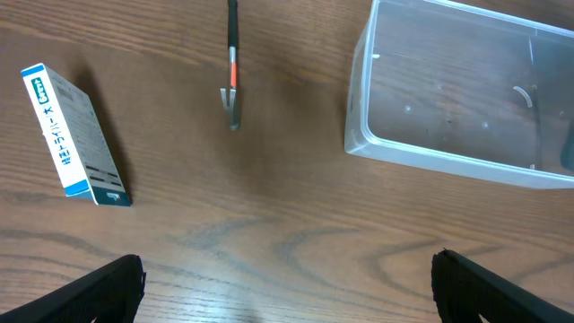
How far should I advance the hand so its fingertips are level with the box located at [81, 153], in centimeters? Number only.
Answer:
17.5
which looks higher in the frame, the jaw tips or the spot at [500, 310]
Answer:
the jaw tips
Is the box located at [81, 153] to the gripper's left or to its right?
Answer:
left
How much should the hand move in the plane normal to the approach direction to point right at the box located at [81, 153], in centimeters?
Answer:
19.5 to the left and 4.0 down
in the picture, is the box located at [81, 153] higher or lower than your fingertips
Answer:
higher
